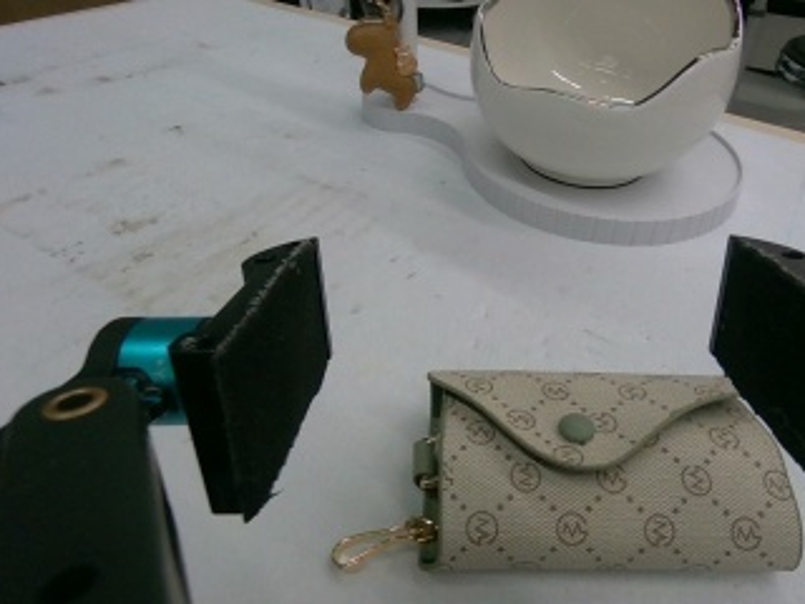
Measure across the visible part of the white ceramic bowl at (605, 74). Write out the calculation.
Real size ≈ 12.2 cm
Edge pixels: (476, 93), (730, 93)
Apparent size = 730 - 476 = 254 px
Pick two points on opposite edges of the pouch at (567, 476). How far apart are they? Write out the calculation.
Real size ≈ 5.7 cm
Edge pixels: (567, 373), (567, 567)
Apparent size = 567 - 373 = 194 px
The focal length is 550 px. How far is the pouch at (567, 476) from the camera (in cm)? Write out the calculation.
Depth = focal length * real size / apparent size = 550 * 5.7 / 194 = 16.2 cm
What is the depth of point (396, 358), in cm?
21.7
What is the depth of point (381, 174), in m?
0.326
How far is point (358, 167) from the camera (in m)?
0.332
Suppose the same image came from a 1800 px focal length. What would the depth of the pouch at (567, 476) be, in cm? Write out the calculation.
Depth = focal length * real size / apparent size = 1800 * 5.7 / 194 = 52.9 cm
